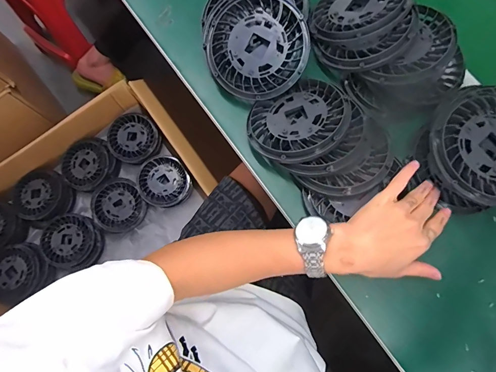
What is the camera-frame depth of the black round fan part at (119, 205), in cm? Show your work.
Edge pixels: (90, 205), (148, 205)
True span across the view ≈ 15.3 cm
Apparent span = 148 - 90 = 58 px
Focal length ≈ 320 px
Depth = focal length · true span / apparent span = 320 · 15.3 / 58 = 84.4 cm
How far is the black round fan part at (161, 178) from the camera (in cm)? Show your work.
Edge pixels: (137, 182), (191, 182)
True span across the view ≈ 14.3 cm
Apparent span = 191 - 137 = 54 px
Depth = focal length · true span / apparent span = 320 · 14.3 / 54 = 84.7 cm
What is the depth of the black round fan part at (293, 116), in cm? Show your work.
Edge pixels: (247, 120), (350, 120)
True span across the view ≈ 13.3 cm
Apparent span = 350 - 247 = 103 px
Depth = focal length · true span / apparent span = 320 · 13.3 / 103 = 41.3 cm
